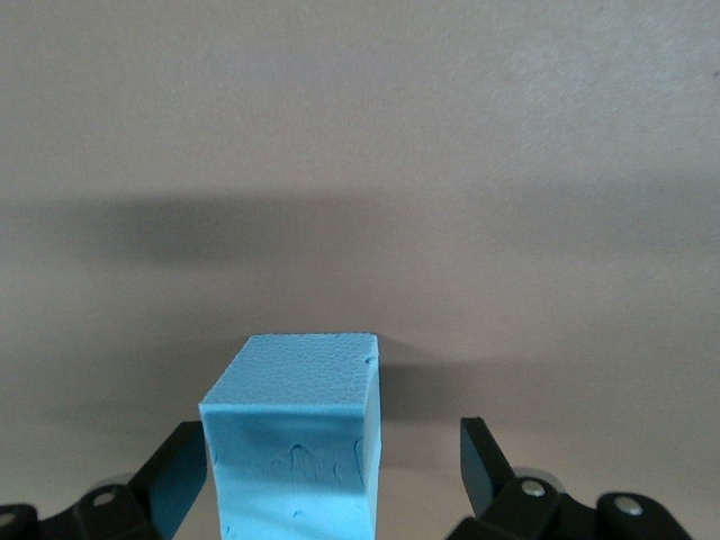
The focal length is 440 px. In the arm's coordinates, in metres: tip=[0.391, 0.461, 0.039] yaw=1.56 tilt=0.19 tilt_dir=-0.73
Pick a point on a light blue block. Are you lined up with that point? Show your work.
Light blue block: at (295, 439)
Going straight down, the gripper lands at: (334, 430)
Offset right in the picture ≈ -0.006 m
Offset up in the picture ≈ 0.018 m (measured parallel to the ground, though from here the point appears below the landing spot)
Picture right, in the arm's axes = (cos(yaw), sin(yaw)) = (cos(1.56), sin(1.56)) = (0.011, 1.000)
Picture up, in the arm's axes = (-sin(yaw), cos(yaw)) = (-1.000, 0.011)
Move = offset right × picture right + offset up × picture up = -0.006 × (0.011, 1.000) + 0.018 × (-1.000, 0.011) = (-0.018, -0.006) m
New position = tip + move = (0.391, 0.461) + (-0.018, -0.006) = (0.373, 0.455) m
Length of the move = √((-0.018)² + (-0.006)²) = 0.019 m
Lined up (within 0.02 m)? 0.019 < 0.02, so yes
